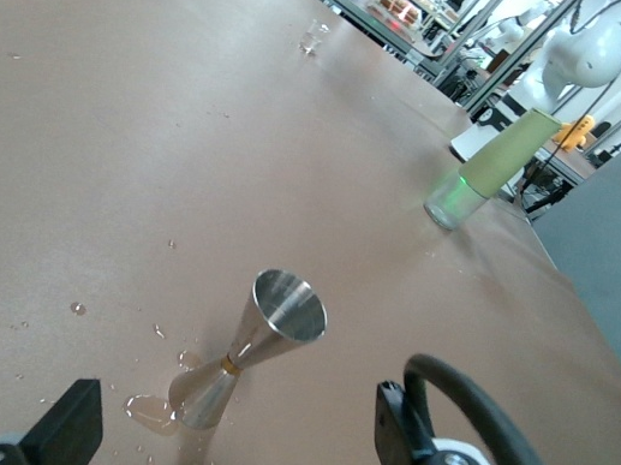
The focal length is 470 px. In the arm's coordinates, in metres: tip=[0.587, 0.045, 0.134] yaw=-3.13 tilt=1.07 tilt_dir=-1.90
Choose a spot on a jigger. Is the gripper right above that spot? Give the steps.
Jigger: at (245, 351)
Going straight down, the gripper lands: below the image
Error right in the image ≈ 0.037 m
Error up in the image ≈ 0.079 m
Image right, in the arm's axes = (cos(yaw), sin(yaw)) = (cos(-3.13), sin(-3.13)) = (-1.000, -0.012)
Image up, in the arm's axes = (-sin(yaw), cos(yaw)) = (0.012, -1.000)
Move = error right × image right + error up × image up = 0.037 × (-1.000, -0.012) + 0.079 × (0.012, -1.000) = (-0.036, -0.079) m
Goal = tip + move = (0.587, 0.045) + (-0.036, -0.079) = (0.551, -0.034) m
Distance to move = √((-0.036)² + (-0.079)²) = 0.087 m
Lined up (within 0.02 m)? 0.087 ≥ 0.02, so no
